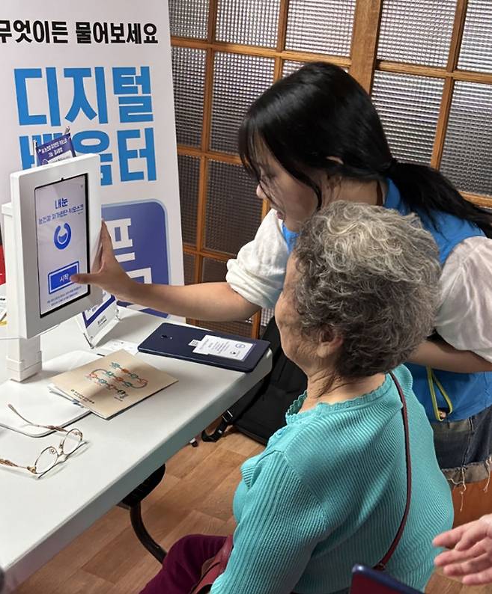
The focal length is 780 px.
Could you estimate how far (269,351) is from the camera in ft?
6.29

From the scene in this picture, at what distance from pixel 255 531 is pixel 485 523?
0.34 meters

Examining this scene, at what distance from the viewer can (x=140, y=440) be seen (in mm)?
1483

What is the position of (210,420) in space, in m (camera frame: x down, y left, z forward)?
(0.26, 0.07, 1.65)

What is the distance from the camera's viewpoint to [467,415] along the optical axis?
1.69m

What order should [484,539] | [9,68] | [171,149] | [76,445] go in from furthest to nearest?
1. [171,149]
2. [9,68]
3. [76,445]
4. [484,539]

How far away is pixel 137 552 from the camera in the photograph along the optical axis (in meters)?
2.42

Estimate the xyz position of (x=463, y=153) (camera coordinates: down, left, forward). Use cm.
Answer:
(-50, -75, 269)

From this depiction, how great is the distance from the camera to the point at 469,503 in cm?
261

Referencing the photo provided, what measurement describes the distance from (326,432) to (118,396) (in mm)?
590

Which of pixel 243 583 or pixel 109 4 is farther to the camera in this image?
pixel 109 4

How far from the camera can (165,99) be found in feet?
9.10

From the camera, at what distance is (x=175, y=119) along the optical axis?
10.4 ft

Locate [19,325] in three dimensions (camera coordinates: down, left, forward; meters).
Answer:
(0.06, 0.45, 1.53)

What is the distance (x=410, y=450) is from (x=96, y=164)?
2.70 feet

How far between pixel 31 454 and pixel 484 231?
1.02 m

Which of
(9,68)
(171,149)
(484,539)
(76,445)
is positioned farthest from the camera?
(171,149)

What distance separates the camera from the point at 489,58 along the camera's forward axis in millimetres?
2579

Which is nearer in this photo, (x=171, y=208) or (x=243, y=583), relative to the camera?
(x=243, y=583)

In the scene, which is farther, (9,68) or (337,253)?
(9,68)

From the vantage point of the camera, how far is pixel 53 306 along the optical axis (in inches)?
62.1

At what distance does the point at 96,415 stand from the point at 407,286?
2.36ft
